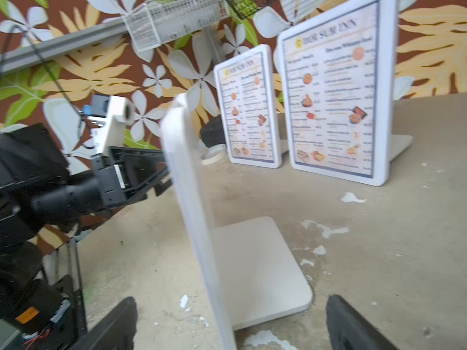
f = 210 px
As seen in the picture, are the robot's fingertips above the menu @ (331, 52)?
no

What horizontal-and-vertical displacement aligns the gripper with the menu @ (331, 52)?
5.3 inches to the right, 4.4 inches up

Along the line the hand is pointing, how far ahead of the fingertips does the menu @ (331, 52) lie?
about 10.7 inches

